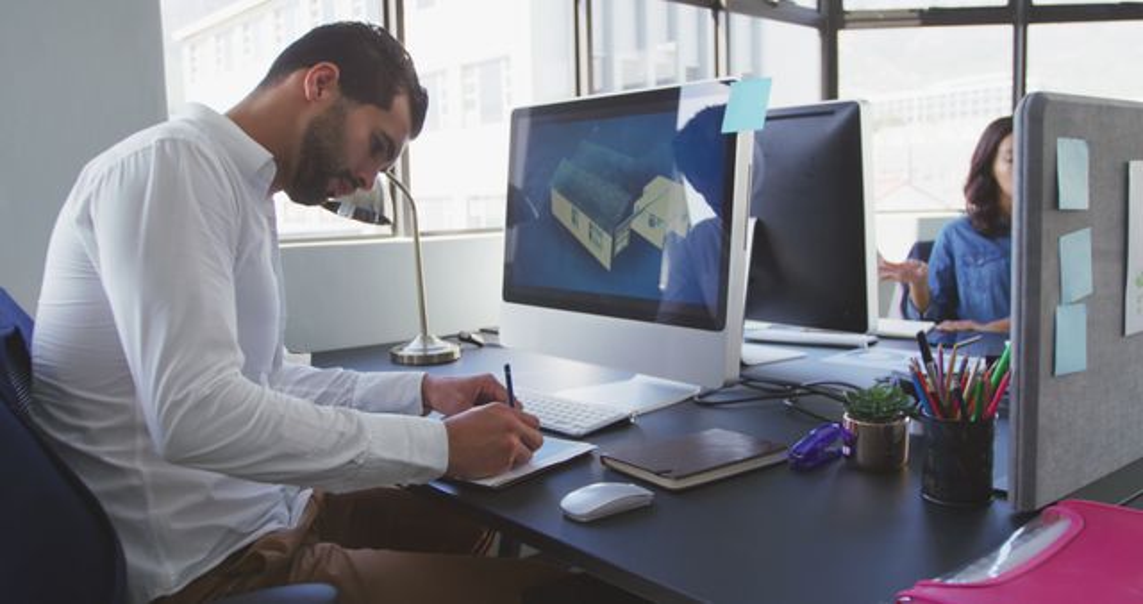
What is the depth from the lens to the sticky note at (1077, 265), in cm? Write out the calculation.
Edge pixels: (1075, 231), (1076, 303)
Physical size across the line of sight ≈ 6.9 cm
Size in pixels = √((1076 − 1075)² + (303 − 231)²) = 72 px
Focal length ≈ 840 px
Depth = focal length × physical size / size in pixels = 840 × 6.9 / 72 = 80.5 cm
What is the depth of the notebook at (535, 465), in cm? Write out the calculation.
Edge pixels: (468, 482), (579, 441)
Physical size across the line of sight ≈ 14.4 cm
Size in pixels = √((579 − 468)² + (482 − 441)²) = 118 px
Depth = focal length × physical size / size in pixels = 840 × 14.4 / 118 = 102.5 cm
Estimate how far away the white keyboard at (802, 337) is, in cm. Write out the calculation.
Edge pixels: (744, 332), (876, 342)
Physical size across the line of sight ≈ 29.8 cm
Size in pixels = √((876 − 744)² + (342 − 332)²) = 132 px
Depth = focal length × physical size / size in pixels = 840 × 29.8 / 132 = 189.6 cm
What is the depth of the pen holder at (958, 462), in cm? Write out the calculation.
Edge pixels: (958, 420), (958, 506)
Physical size across the line of sight ≈ 8.5 cm
Size in pixels = 506 − 420 = 86 px
Depth = focal length × physical size / size in pixels = 840 × 8.5 / 86 = 83.0 cm
